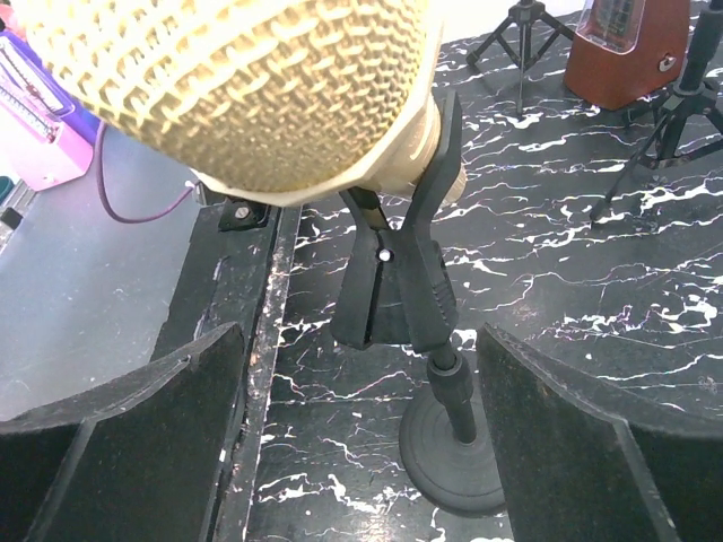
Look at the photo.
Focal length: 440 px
Q: my fingertips and the stand near 404,256: how far apart?
A: 5.5 cm
Q: Looking at the gripper, is the yellow microphone off to its left or its right?
A: Left
Q: How far does the camera sit from the yellow microphone?
A: 8.4 cm
